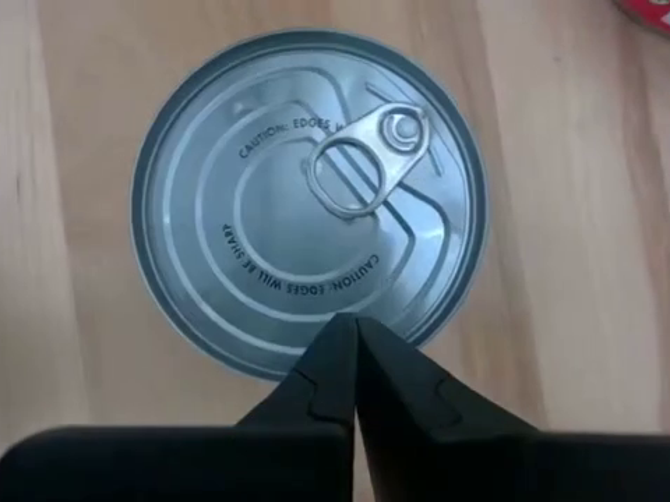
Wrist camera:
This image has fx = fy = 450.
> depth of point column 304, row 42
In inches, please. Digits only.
4.3
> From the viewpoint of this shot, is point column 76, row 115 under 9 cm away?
no
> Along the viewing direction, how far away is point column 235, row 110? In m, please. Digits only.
0.109
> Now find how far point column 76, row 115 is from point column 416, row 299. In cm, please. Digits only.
10.8
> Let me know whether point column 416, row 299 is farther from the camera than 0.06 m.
yes
